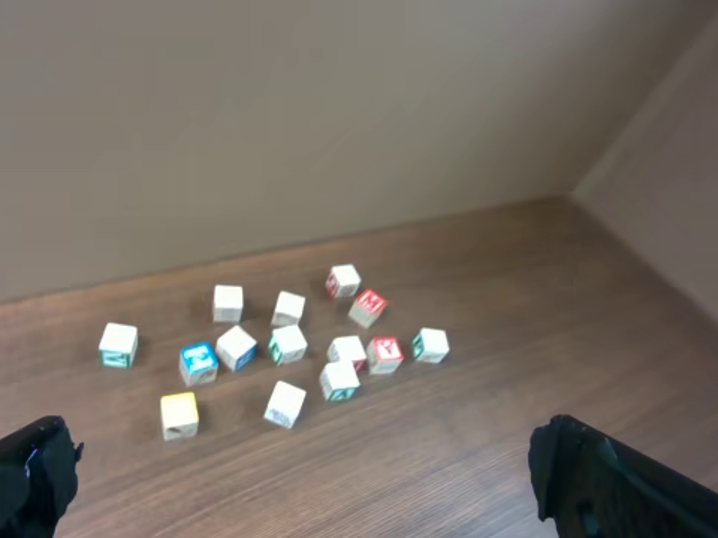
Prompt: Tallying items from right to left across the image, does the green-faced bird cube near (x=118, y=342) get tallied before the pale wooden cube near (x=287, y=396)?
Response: No

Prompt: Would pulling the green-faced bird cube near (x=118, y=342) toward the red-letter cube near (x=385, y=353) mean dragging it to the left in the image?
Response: No

